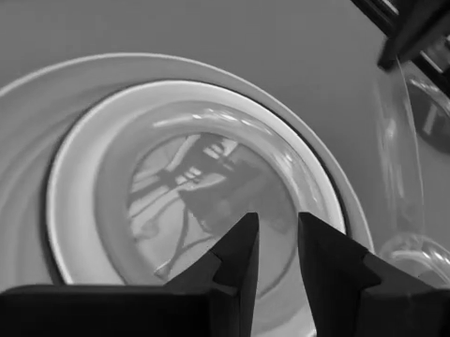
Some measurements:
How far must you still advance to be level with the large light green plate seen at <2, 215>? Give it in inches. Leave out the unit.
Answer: 1.5
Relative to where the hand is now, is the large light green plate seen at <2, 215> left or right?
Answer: left
